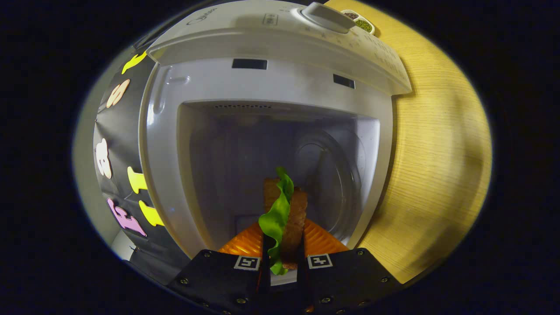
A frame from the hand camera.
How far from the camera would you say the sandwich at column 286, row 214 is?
approximately 10.7 cm
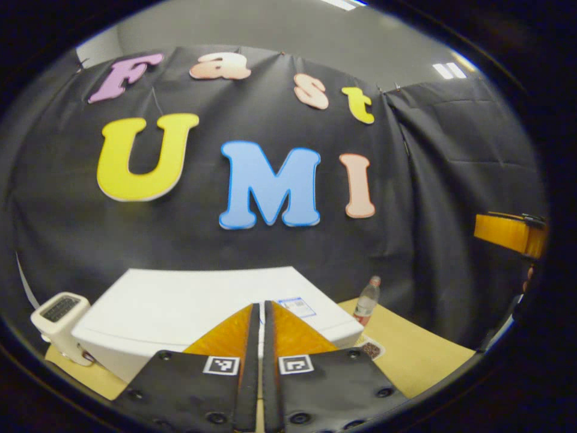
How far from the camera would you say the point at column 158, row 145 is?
approximately 45.5 cm
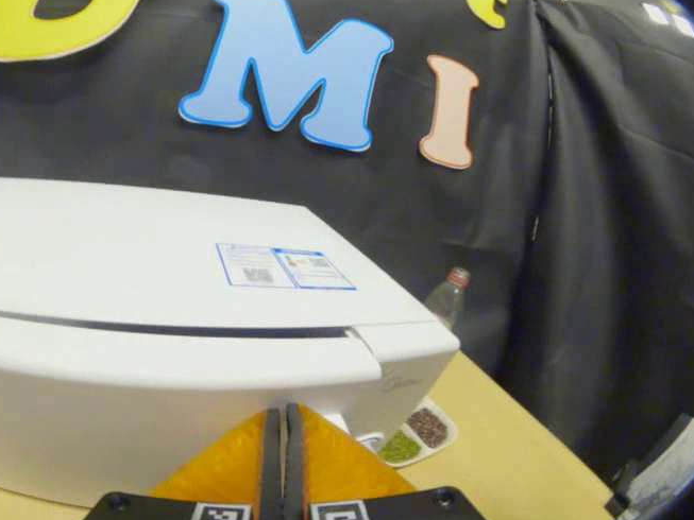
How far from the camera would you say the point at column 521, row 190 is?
approximately 86.0 cm
